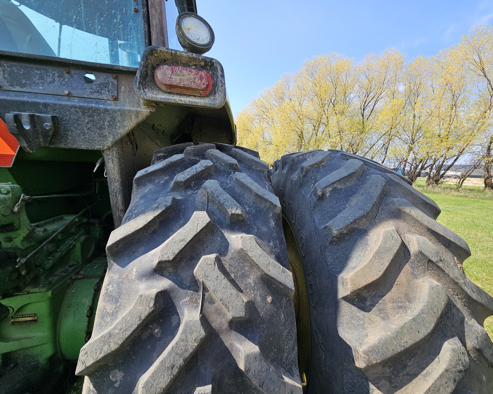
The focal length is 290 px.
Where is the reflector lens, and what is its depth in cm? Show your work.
Location: (183, 80)
Endpoints: (154, 74), (212, 85)
Span in the image = √((212 - 154)² + (85 - 74)²) = 59 px
True span ≈ 15.4 cm
Depth = focal length · true span / span in the image = 290 · 15.4 / 59 = 75.7 cm
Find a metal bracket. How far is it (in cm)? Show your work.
Location: (31, 129)
Endpoints: (5, 123), (54, 133)
Span in the image = √((54 - 5)² + (133 - 123)²) = 50 px
True span ≈ 12.9 cm
Depth = focal length · true span / span in the image = 290 · 12.9 / 50 = 74.8 cm
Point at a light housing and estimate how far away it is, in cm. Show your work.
Location: (194, 33)
Endpoints: (180, 14), (207, 50)
Span in the image = √((207 - 180)² + (50 - 14)²) = 45 px
True span ≈ 12.8 cm
Depth = focal length · true span / span in the image = 290 · 12.8 / 45 = 82.5 cm
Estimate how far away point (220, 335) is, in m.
0.590
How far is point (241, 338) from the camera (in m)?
0.597
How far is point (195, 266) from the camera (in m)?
0.636
